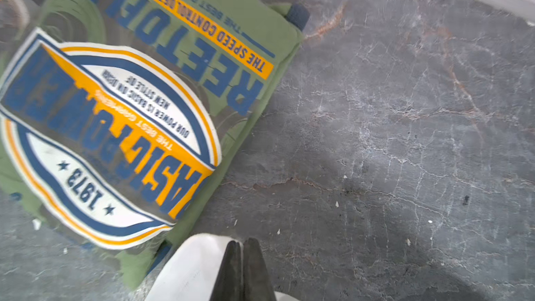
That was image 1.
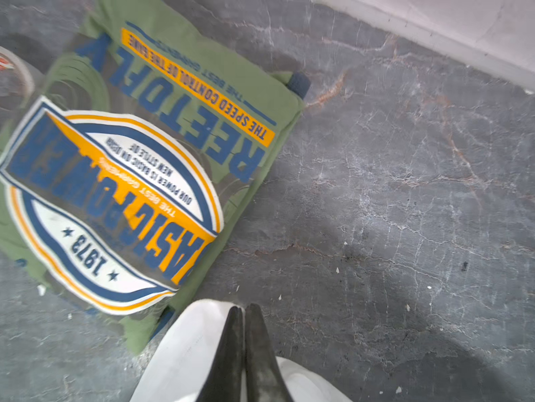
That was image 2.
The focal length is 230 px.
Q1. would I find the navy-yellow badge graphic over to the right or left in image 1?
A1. Left

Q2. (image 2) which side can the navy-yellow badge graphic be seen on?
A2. Left

